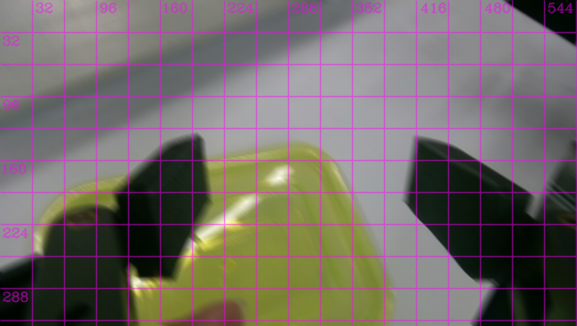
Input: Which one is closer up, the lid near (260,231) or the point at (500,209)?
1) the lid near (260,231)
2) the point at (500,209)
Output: 2)
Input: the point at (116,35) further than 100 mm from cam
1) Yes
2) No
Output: 1)
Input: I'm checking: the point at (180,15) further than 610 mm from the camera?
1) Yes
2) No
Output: 2)
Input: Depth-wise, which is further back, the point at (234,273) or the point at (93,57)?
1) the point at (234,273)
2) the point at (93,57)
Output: 2)
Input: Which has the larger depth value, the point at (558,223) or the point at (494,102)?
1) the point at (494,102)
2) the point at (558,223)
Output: 1)
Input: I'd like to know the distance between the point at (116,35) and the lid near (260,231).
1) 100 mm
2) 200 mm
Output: 2)
